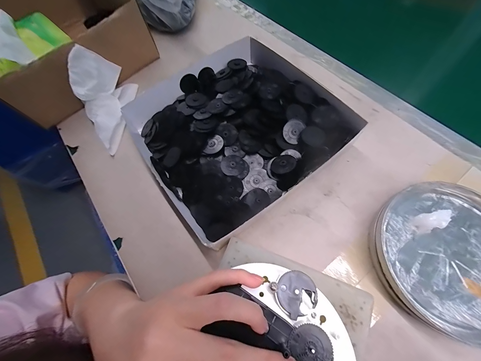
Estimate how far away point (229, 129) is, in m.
0.237
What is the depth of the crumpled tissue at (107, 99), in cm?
26.4
